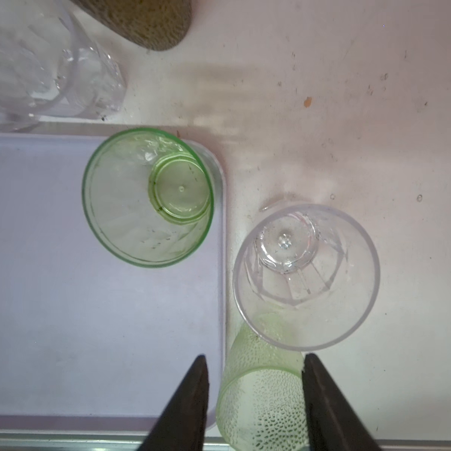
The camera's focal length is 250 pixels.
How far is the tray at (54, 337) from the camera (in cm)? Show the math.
Actual size: about 27.7 cm
Edge pixels: (63, 430), (66, 136)
Size in pixels = sqrt((66 - 63)^2 + (430 - 136)^2) = 294 px
Depth = focal length * actual size / size in pixels = 250 * 27.7 / 294 = 23.6 cm
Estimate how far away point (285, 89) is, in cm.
20.4
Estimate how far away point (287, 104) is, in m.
0.207
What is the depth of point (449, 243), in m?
0.233
